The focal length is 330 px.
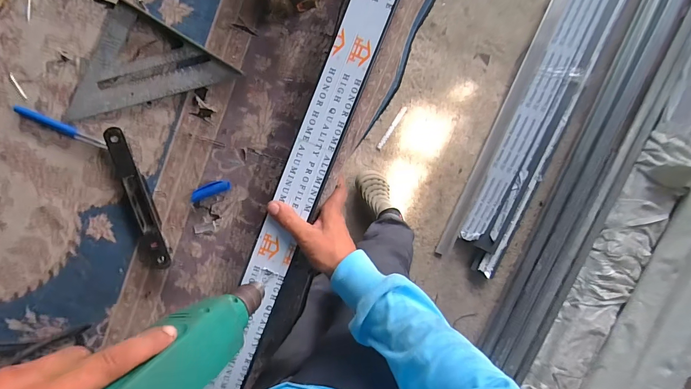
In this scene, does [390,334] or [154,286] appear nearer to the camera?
[390,334]

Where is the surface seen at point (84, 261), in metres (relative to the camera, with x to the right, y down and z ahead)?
(-0.362, 0.093, 0.465)

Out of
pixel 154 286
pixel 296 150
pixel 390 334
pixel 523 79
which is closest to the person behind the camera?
pixel 390 334

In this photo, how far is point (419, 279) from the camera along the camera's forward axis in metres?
1.278

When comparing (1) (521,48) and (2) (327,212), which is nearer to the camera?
(2) (327,212)

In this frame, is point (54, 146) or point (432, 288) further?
point (432, 288)

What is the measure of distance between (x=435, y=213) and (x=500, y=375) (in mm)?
941

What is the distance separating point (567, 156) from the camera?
1209 mm

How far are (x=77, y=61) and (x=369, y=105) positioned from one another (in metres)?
0.388

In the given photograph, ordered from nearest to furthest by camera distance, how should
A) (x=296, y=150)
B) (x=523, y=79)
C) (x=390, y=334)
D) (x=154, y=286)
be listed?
1. (x=390, y=334)
2. (x=296, y=150)
3. (x=154, y=286)
4. (x=523, y=79)

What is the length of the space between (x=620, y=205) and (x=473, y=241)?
562 mm

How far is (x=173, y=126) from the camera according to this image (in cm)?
44.9

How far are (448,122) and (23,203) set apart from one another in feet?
3.714

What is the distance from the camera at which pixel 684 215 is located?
1243mm

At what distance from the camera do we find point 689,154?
3.849ft

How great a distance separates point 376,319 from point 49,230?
458 mm

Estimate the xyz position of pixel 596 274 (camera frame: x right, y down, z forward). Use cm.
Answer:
(93.2, 29.6, 124.4)

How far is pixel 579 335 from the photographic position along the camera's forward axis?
128.2 cm

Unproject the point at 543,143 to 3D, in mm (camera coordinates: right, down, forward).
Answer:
(704, -181, 1188)

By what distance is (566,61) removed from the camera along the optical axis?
117.4cm

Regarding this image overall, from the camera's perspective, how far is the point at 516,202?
3.956 feet

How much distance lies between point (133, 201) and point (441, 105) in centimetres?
103.8

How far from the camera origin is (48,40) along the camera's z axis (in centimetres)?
43.6
